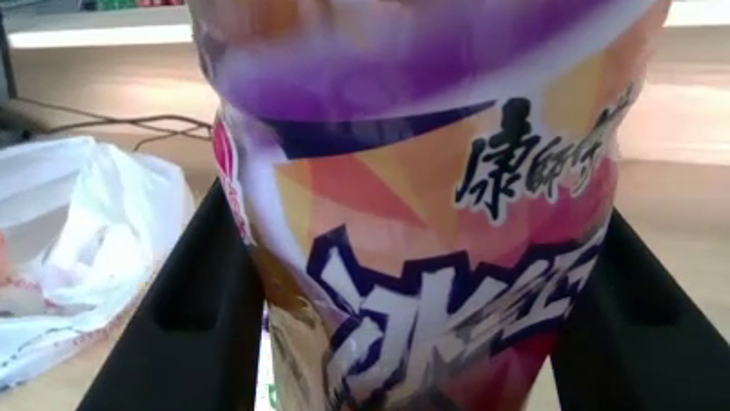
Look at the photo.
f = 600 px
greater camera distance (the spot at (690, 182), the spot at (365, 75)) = spot at (690, 182)
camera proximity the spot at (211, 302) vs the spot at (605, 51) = spot at (605, 51)
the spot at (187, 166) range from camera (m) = 0.72
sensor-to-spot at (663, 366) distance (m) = 0.07
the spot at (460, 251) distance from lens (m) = 0.07
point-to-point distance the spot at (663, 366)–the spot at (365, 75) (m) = 0.05
